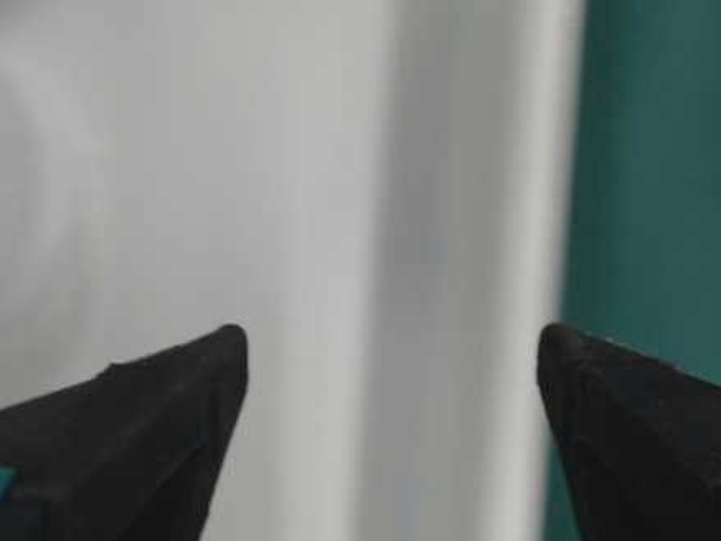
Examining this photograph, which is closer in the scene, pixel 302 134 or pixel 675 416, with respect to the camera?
pixel 675 416

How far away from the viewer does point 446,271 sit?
0.239 m

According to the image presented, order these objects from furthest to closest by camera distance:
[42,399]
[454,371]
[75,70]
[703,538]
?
1. [75,70]
2. [454,371]
3. [42,399]
4. [703,538]

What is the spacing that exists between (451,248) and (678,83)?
6.4cm

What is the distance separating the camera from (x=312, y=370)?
243 mm

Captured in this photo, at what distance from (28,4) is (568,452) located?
0.184 metres

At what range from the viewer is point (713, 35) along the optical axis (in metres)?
0.242

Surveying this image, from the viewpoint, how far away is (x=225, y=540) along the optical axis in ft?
0.789

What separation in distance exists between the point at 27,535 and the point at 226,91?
0.174 meters

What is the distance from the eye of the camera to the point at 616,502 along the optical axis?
0.439 feet

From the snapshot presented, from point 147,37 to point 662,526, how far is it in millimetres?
189

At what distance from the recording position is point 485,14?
246 millimetres

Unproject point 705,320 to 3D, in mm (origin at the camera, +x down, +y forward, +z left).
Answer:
(11, 235, -77)

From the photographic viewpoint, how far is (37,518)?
0.095 meters

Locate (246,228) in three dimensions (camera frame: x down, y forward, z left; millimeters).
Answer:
(-10, 248, 27)

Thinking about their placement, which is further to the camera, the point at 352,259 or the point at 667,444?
the point at 352,259

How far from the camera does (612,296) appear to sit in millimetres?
238

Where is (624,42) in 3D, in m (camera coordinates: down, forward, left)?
(-0.053, 0.244, -0.061)

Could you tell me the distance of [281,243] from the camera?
247mm

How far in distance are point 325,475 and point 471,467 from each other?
0.040 metres

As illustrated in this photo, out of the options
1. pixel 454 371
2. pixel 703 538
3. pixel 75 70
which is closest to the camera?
pixel 703 538

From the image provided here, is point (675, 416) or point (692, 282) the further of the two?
point (692, 282)

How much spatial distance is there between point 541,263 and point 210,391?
0.244ft
